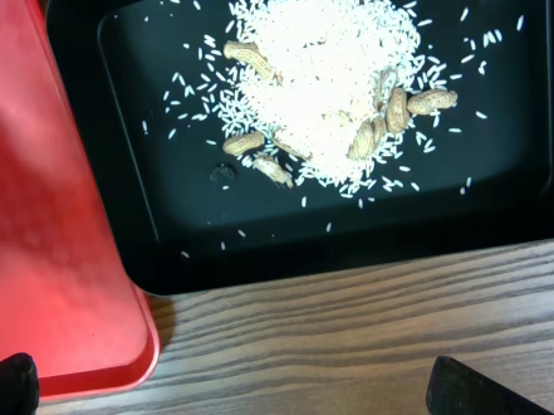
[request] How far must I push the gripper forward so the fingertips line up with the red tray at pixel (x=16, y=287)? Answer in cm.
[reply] 20.0 centimeters in the pointing direction.
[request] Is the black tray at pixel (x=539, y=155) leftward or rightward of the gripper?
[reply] Looks like right.
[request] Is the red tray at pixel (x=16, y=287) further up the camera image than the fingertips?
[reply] Yes.
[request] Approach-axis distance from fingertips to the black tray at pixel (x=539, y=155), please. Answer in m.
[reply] Looks like 0.156 meters.
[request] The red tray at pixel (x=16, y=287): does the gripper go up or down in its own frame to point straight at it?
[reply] Go down.
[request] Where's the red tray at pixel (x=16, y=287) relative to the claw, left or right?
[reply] Left!
